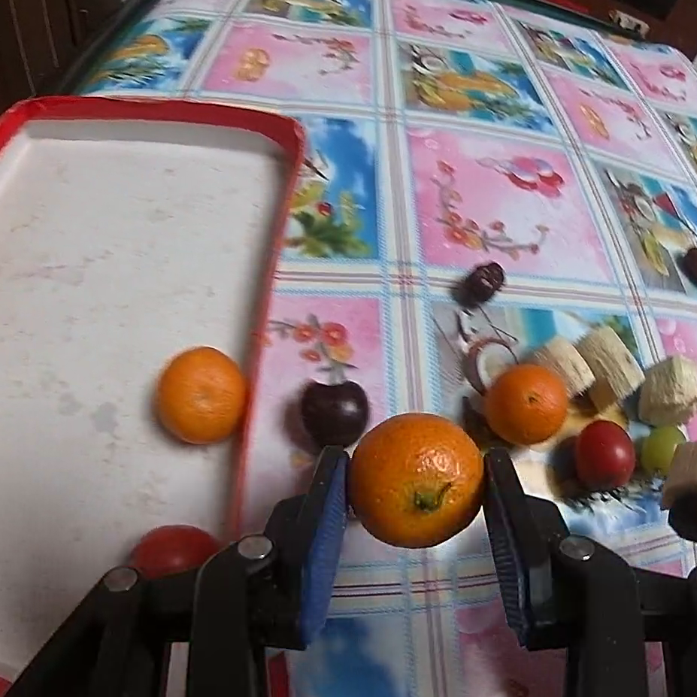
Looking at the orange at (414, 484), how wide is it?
Approx. 3.3 cm
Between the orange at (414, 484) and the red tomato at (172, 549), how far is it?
Approx. 8.9 cm
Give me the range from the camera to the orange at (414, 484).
Approx. 10.2 cm
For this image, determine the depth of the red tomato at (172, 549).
Approx. 12.4 cm
